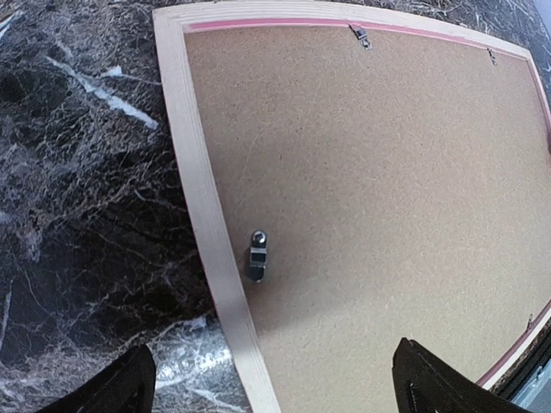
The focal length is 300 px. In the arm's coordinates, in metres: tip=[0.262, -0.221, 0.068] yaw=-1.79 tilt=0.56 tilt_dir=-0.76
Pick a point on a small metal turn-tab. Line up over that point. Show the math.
Small metal turn-tab: pixel (259, 240)
Where the gripper would land: (245, 325)
Offset right in the picture ≈ 0.008 m
Offset up in the picture ≈ 0.041 m
Picture right, in the arm's axes = (cos(yaw), sin(yaw)) = (cos(-1.79), sin(-1.79)) = (-0.217, -0.976)
Picture up, in the arm's axes = (-sin(yaw), cos(yaw)) = (0.976, -0.217)
Move = offset right × picture right + offset up × picture up = 0.008 × (-0.217, -0.976) + 0.041 × (0.976, -0.217) = (0.038, -0.017) m
Goal = tip + move = (0.262, -0.221) + (0.038, -0.017) = (0.300, -0.238) m
Length of the move = √(0.038² + (-0.017)²) = 0.042 m
Lined up already (within 0.02 m)? 0.042 ≥ 0.02, so no
